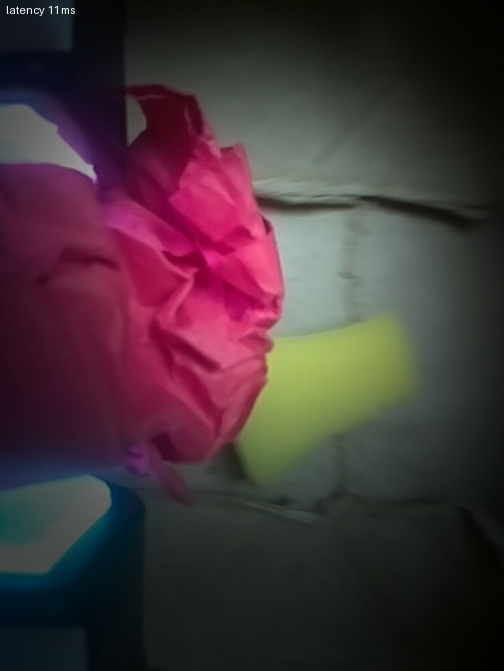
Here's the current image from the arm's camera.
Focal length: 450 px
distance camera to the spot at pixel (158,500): 14.4 cm
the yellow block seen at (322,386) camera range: 12.0 cm
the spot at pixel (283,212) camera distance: 14.7 cm
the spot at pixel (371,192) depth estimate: 14.7 cm
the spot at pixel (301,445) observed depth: 12.1 cm
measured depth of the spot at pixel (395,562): 13.9 cm
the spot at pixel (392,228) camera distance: 14.9 cm
